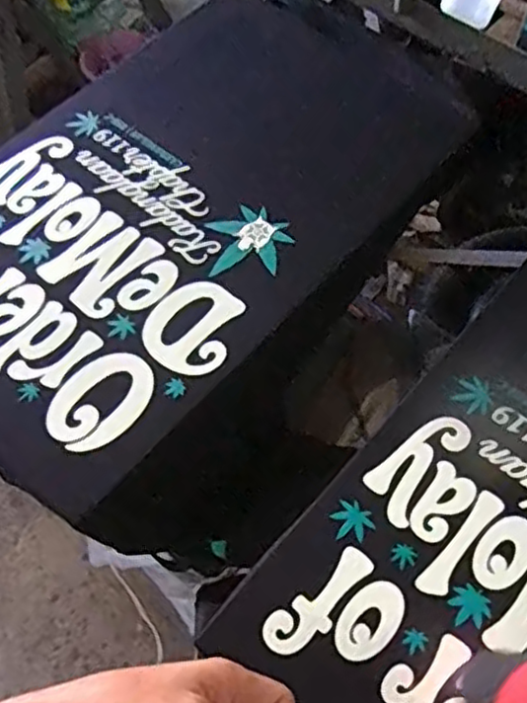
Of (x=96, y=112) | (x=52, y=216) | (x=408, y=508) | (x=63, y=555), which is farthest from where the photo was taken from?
(x=63, y=555)

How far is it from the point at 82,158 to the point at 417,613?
60.7cm

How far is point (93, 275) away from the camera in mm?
724

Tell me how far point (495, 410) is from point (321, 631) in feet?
0.81

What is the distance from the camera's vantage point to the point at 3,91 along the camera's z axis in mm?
2020

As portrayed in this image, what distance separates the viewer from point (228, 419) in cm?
67.3

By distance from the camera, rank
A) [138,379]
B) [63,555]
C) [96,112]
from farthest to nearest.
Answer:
[63,555]
[96,112]
[138,379]

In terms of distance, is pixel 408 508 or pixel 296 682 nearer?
pixel 296 682

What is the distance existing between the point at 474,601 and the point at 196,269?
0.41 metres

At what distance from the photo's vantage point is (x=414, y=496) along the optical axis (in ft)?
1.87

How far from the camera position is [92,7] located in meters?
2.09

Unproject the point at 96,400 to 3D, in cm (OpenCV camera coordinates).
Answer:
(-15.5, 4.6, 64.9)

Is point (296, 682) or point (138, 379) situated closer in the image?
point (296, 682)

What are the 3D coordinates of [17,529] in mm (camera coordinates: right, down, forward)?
(-521, 381, 1490)

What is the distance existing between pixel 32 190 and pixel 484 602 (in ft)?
2.07

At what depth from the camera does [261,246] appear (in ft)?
2.37

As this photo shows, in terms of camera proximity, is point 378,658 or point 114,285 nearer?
point 378,658

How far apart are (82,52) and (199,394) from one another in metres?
1.84

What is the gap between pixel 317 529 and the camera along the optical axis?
56.3cm

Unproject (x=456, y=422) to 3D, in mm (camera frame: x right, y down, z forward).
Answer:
(173, 63, 597)

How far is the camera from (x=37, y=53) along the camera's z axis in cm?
205.9

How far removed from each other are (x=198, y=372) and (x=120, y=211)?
0.23m

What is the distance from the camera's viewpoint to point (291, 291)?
0.68m
